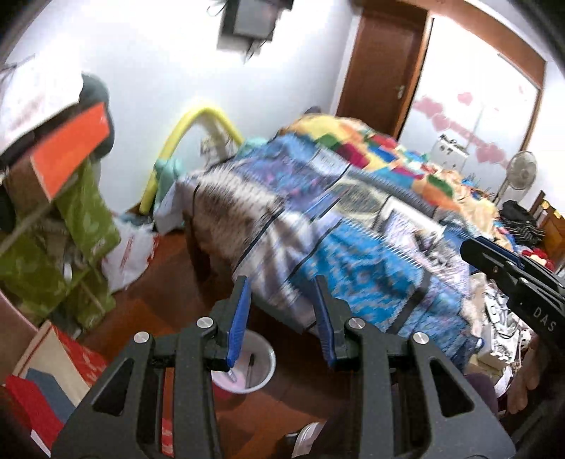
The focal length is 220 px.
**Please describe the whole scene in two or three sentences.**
This is a bedroom with a long bed covered in patterned blue, grey and multicoloured fabrics, with a curved yellow rail at its far left side. A small white tub sits on the reddish-brown floor beside it, and a closed brown door and a mirror with pink decorations are at the back. Black gripper jaws with blue tips reach in from the bottom of the view.

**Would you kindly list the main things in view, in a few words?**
Bed, patterned covers, yellow rail, white tub, door, mirror, fan, gripper jaws

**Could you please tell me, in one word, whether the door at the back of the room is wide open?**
No

**Roughly how far is the brown door near (381,67) from the yellow padded rail near (182,125) in the actual scene? Reply in plain English.**
I'd say 2.667 meters.

